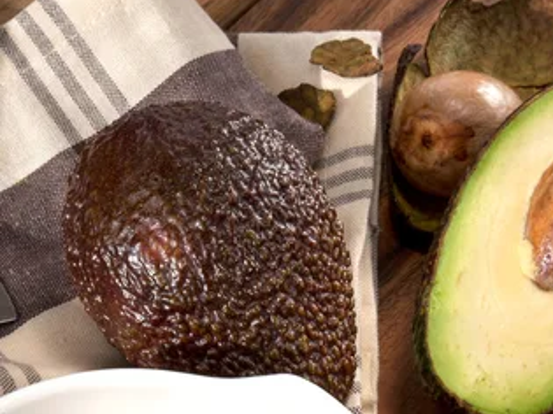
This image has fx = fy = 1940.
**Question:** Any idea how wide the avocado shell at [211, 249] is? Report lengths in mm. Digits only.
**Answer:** 76

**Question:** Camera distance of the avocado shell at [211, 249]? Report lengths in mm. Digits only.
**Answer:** 538

